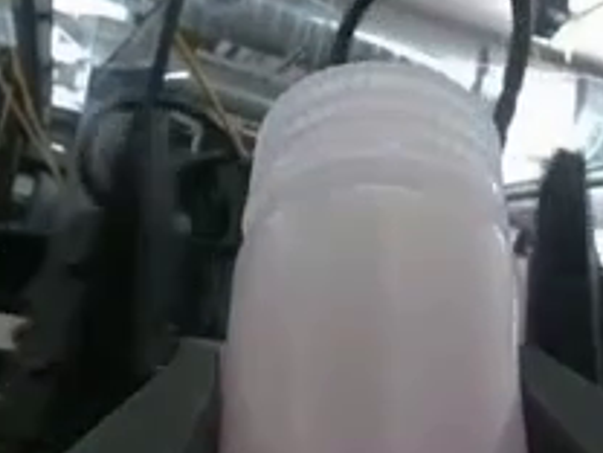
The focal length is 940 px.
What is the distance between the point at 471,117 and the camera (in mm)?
112

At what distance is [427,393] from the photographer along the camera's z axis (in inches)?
3.45

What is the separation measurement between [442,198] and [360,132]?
1.2cm

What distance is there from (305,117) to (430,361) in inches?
1.38

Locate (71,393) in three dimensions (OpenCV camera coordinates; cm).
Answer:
(-4.4, 3.1, 17.6)

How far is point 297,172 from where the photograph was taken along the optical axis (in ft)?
0.34

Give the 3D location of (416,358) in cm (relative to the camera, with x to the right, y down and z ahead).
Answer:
(1.1, 1.2, 8.9)

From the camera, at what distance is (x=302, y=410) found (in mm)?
88

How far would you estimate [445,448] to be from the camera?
0.09 metres

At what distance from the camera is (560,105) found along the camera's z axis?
14.754 ft

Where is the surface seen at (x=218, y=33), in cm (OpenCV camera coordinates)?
(-39.8, -92.1, 447.4)

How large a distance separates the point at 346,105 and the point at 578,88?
4619 millimetres

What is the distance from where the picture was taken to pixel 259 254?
0.335 ft

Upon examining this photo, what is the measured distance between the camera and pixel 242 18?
4452mm

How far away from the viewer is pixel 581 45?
4.39 m
